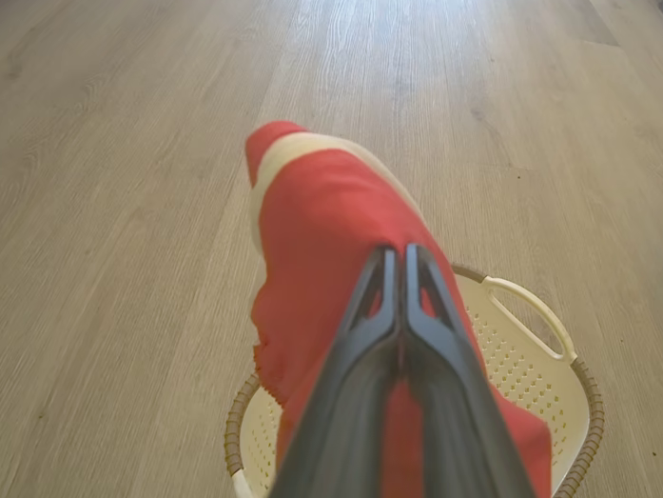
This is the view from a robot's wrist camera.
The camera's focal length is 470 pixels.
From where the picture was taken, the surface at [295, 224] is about 0.125 m away.
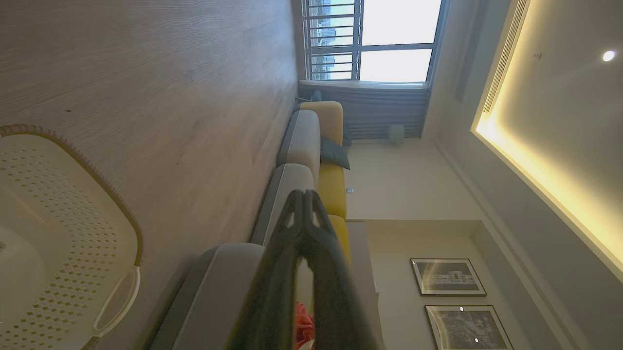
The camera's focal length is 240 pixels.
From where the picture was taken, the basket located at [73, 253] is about 0.409 m away.
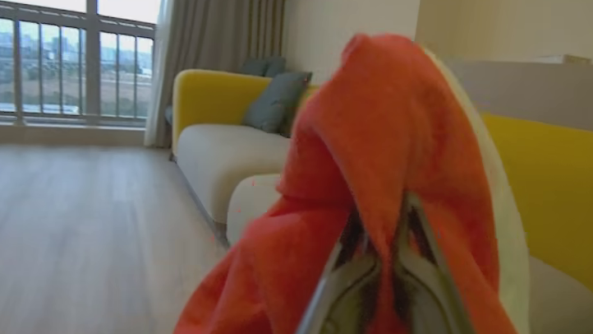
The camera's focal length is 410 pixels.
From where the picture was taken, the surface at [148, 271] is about 1.504 m away.
